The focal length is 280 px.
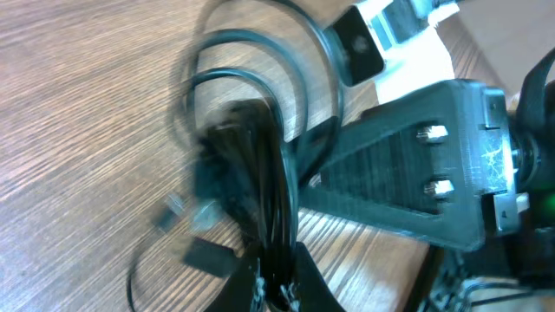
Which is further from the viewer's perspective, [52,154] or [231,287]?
[52,154]

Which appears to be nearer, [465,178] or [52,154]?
[465,178]

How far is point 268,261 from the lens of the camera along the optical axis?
0.09 metres

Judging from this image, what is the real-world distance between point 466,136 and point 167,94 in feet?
0.81

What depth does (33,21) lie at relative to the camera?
0.760ft

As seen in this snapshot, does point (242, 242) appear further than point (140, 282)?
Yes

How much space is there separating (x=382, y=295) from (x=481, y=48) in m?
0.67

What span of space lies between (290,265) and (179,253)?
18.1cm

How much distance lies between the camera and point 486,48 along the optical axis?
0.67 meters

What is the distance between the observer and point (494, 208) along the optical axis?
0.11 m

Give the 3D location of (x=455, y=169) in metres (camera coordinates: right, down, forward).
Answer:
(0.069, 0.005, 0.108)

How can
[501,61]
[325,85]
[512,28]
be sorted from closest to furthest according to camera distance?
[325,85], [512,28], [501,61]

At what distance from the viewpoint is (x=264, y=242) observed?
8.9cm

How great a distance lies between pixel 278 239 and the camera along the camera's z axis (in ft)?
0.29

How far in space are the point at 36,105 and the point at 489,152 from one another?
0.969 feet

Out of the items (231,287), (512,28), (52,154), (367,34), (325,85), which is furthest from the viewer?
(512,28)

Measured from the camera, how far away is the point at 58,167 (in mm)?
212

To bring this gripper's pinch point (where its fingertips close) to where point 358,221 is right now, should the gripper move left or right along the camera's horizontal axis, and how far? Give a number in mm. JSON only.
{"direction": "right", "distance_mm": 33}

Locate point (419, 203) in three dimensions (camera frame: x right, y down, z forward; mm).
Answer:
(56, 18, 110)

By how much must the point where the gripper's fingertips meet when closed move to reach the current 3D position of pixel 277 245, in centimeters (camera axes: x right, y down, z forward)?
(0.1, -0.6, -0.8)

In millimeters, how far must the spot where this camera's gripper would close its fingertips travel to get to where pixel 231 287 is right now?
34

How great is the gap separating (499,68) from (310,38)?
0.58 m

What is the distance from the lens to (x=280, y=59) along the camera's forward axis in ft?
1.16

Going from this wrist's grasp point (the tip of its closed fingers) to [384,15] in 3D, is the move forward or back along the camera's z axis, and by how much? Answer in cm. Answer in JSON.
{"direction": "forward", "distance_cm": 4.9}

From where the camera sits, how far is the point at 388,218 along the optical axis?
0.361 feet

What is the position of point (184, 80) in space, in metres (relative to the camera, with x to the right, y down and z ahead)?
(-0.094, -0.077, 0.282)

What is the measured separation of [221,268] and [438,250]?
297 mm
